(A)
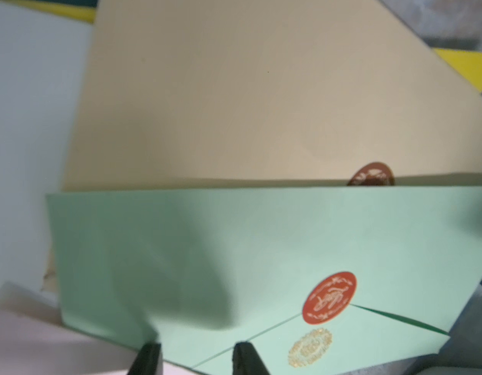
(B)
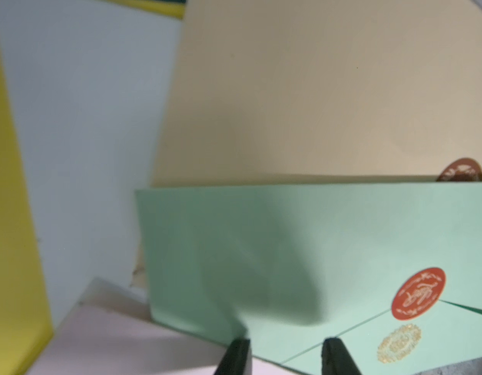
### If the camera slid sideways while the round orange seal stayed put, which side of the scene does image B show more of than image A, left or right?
Left.

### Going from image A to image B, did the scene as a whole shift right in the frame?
Yes.

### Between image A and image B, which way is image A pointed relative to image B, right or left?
Right.

